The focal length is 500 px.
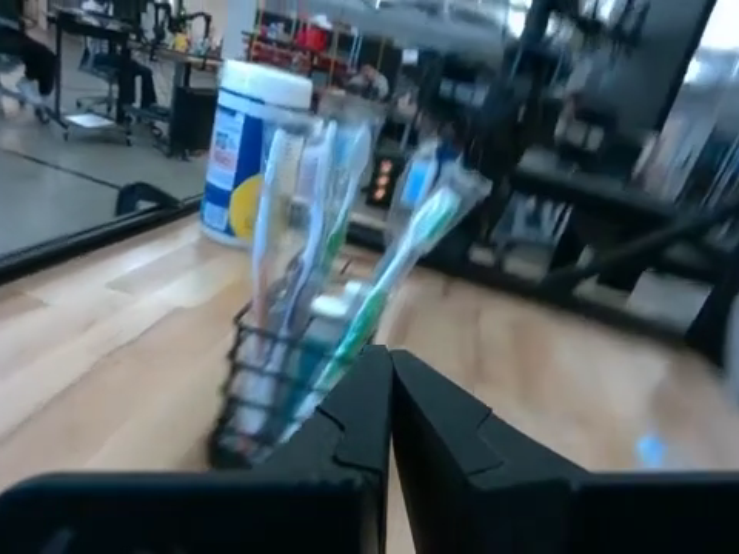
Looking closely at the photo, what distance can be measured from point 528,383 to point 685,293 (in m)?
0.407

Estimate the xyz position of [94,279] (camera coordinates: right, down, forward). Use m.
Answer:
(-0.231, 0.002, 0.404)

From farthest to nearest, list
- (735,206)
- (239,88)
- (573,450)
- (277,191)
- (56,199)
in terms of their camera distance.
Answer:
(56,199) → (735,206) → (239,88) → (573,450) → (277,191)

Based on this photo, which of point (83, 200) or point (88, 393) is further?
point (83, 200)

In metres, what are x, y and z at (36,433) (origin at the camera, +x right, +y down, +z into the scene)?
(-0.182, 0.085, 0.259)

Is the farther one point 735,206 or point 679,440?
point 735,206

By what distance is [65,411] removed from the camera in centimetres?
27.7

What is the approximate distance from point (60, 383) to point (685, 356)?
615mm

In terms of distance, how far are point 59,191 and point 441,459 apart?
2.926m

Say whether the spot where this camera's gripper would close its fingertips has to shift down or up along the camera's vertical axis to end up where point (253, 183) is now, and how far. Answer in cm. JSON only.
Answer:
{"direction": "up", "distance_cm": 12.9}

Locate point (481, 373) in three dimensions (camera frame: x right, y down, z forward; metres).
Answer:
(0.096, 0.083, 0.435)

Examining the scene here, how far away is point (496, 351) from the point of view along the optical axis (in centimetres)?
47.6

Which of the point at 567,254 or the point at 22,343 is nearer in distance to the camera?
the point at 22,343

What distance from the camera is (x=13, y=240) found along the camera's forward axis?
1926mm

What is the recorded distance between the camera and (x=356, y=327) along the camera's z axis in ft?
0.872

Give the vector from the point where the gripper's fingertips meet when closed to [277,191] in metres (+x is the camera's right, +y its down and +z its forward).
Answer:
(-0.051, -0.064, 0.144)

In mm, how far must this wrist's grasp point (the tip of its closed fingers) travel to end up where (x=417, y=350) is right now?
336

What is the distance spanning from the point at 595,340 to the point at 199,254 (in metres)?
0.427

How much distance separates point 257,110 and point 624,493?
0.576m

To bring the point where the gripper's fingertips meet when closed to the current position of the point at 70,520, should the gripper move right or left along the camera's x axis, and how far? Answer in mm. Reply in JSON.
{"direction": "left", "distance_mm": 26}

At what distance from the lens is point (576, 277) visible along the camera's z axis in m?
0.708

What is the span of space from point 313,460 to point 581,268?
724mm

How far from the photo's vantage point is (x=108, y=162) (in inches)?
115.57

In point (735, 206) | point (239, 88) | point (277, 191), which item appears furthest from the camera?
point (735, 206)

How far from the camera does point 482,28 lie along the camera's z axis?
1.669 feet

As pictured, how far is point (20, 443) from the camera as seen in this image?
0.251 metres

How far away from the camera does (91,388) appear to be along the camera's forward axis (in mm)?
299
